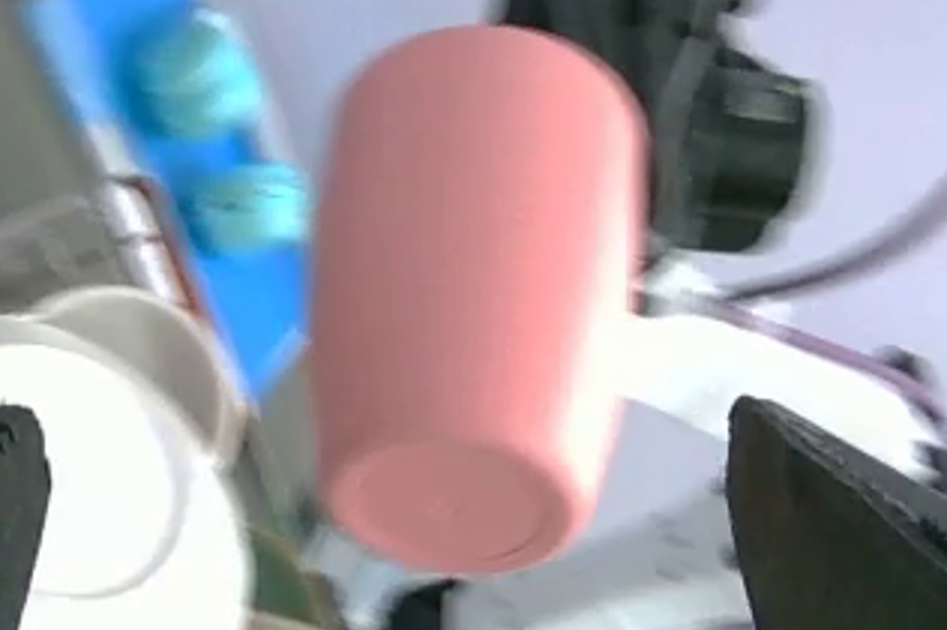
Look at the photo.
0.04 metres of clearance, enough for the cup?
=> No
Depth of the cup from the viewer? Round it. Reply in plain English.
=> Roughly 0.22 metres from the viewpoint.
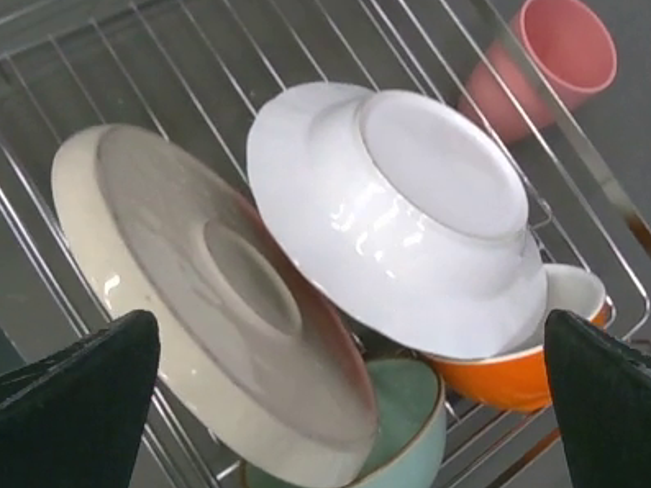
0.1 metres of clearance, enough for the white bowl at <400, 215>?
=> No
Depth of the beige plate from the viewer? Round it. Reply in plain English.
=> Roughly 0.26 metres from the viewpoint.
